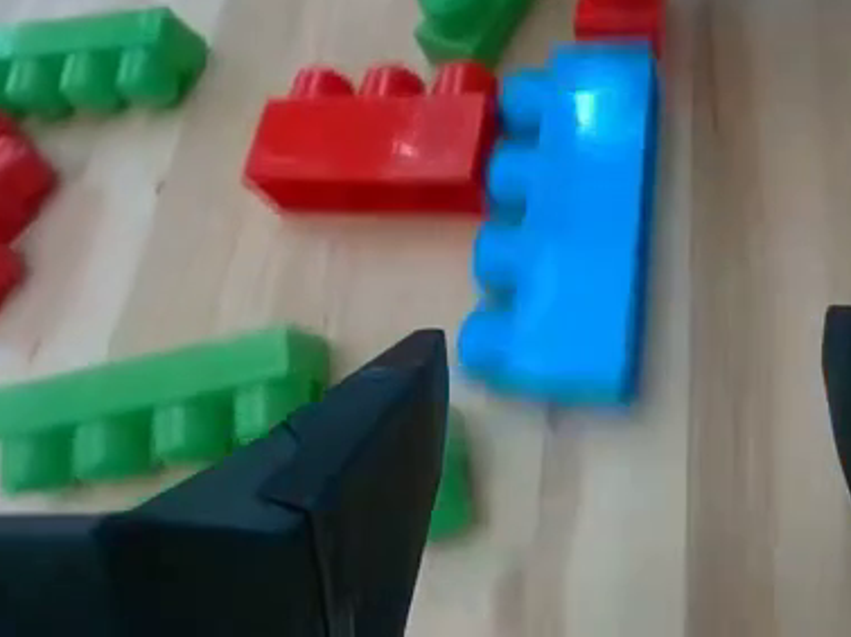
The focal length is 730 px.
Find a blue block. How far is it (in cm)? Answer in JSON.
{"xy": [549, 344], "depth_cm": 23.0}
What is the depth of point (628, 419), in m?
0.247
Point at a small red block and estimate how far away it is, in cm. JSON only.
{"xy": [378, 150], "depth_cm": 27.6}
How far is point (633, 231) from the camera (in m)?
0.240
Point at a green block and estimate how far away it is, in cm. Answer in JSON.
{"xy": [138, 414], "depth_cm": 25.9}
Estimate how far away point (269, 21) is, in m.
0.362
